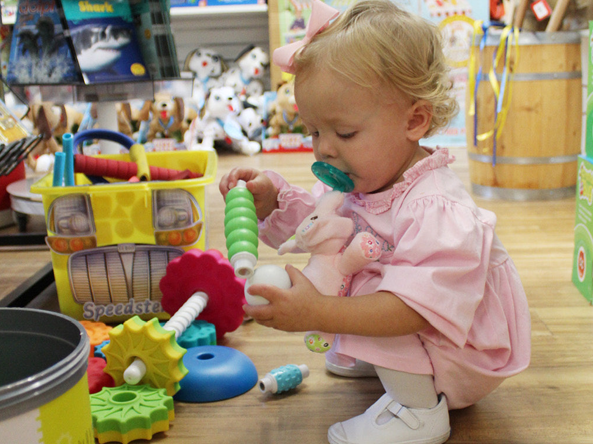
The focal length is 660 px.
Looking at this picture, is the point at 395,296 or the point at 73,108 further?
the point at 73,108

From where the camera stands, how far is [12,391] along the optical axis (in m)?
0.49

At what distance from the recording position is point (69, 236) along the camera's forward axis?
1.16m

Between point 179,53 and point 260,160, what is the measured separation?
37.7 inches

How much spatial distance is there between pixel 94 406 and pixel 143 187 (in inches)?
16.9

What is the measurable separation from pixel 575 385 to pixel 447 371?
25cm

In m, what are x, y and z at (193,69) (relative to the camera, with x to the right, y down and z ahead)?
(-0.50, -0.74, 3.21)

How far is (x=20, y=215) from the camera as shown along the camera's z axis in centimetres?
180

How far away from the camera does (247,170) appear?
95 cm

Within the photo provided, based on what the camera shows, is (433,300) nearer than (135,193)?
Yes

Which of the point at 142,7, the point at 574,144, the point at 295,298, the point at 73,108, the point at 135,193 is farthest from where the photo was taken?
the point at 73,108

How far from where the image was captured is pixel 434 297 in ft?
2.34

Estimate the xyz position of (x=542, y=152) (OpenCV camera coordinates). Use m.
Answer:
(0.78, -0.22, 2.07)

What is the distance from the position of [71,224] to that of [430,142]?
6.83 ft

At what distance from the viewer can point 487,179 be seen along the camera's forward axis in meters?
2.14

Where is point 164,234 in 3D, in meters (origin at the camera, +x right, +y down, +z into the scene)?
(-0.23, 0.02, 1.18)

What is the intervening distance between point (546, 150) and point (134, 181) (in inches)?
55.0

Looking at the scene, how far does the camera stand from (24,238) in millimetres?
1677

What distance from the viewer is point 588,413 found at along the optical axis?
857 millimetres

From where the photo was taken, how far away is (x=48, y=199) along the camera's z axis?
1153 millimetres

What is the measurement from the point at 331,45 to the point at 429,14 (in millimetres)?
2580

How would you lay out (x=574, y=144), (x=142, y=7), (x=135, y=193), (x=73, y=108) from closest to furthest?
(x=135, y=193), (x=142, y=7), (x=574, y=144), (x=73, y=108)

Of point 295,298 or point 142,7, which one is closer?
point 295,298
